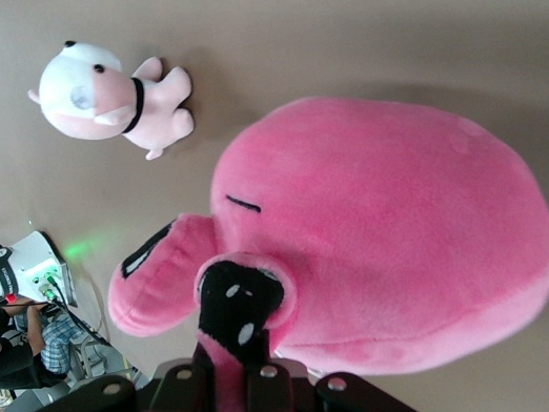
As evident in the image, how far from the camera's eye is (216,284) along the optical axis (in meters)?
0.137

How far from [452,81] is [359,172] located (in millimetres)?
222

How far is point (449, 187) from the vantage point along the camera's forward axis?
0.168 metres

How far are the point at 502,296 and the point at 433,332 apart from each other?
31 mm

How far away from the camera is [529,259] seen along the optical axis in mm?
164

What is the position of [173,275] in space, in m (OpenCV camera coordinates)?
(-0.043, 0.029, 0.171)

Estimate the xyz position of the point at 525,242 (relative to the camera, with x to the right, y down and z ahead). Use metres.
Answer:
(0.099, 0.014, 0.163)

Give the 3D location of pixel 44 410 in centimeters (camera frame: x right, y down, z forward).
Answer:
(-5.8, 5.1, 10.1)

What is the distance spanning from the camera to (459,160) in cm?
17.4

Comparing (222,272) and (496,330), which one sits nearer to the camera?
(222,272)

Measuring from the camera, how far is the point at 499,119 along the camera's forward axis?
327 millimetres

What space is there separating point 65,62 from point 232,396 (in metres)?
0.433

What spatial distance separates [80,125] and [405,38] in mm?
350

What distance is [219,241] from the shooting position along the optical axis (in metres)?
0.178

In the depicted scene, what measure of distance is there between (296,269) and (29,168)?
3.583 feet

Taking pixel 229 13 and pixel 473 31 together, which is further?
pixel 229 13

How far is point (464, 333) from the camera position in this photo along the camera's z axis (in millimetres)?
168

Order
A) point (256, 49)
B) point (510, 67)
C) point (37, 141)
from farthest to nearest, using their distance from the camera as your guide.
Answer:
point (37, 141) > point (256, 49) > point (510, 67)

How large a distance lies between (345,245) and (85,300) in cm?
113.5

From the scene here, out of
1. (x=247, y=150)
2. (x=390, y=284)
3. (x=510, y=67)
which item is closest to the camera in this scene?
(x=390, y=284)

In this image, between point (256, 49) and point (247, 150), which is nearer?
point (247, 150)

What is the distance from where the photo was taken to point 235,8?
44.6cm

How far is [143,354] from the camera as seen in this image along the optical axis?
3.250 feet
